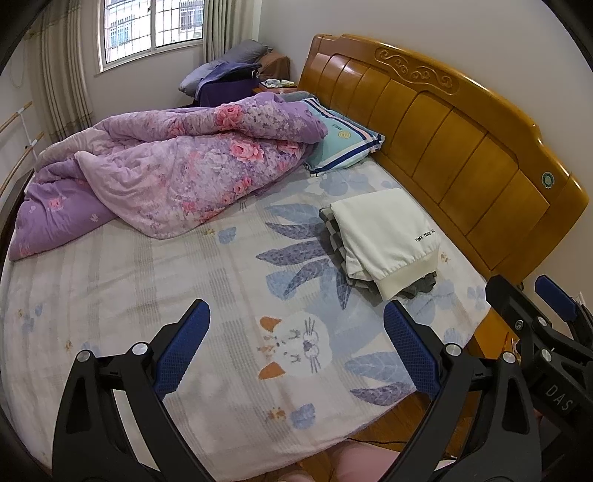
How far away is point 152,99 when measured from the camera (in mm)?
2031

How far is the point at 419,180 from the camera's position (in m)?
0.845

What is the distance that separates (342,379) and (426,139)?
0.900 m

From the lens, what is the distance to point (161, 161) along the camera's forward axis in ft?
2.222

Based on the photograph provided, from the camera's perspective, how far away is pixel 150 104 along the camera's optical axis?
2067mm

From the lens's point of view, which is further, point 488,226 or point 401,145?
point 401,145

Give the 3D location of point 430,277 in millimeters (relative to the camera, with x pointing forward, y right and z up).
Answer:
(621, 417, -121)

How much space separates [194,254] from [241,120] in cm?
47.2

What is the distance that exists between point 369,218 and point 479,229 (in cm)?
46.5

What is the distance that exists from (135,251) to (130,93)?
2698mm

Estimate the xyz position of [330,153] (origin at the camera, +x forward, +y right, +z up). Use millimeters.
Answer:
(936, 144, 372)

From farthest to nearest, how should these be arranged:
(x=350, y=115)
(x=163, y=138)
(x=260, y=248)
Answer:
(x=350, y=115) → (x=163, y=138) → (x=260, y=248)

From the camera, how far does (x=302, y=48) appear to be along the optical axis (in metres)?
1.456

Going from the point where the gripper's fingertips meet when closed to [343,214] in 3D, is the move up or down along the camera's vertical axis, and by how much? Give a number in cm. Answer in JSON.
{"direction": "up", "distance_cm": 10.3}

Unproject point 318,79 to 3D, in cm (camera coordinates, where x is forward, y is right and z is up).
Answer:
(121.4, 14.0, 103.3)

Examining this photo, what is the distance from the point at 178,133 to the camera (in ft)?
2.542

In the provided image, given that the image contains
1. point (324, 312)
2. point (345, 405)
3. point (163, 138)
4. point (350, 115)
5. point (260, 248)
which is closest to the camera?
point (345, 405)

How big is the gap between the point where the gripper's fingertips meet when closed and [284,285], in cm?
48.8

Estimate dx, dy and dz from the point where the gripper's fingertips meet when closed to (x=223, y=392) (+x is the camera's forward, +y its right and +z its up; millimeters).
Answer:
(275, -165, -308)

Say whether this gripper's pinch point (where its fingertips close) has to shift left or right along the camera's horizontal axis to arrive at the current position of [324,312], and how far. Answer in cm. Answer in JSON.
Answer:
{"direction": "right", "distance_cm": 7.0}

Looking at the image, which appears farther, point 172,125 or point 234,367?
point 172,125

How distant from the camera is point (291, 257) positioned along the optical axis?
0.670 metres

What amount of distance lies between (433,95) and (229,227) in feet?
3.136

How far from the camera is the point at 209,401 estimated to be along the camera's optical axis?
0.382 m

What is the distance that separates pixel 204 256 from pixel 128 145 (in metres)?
0.864

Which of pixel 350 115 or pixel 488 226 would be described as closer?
pixel 488 226

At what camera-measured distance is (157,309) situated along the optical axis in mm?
489
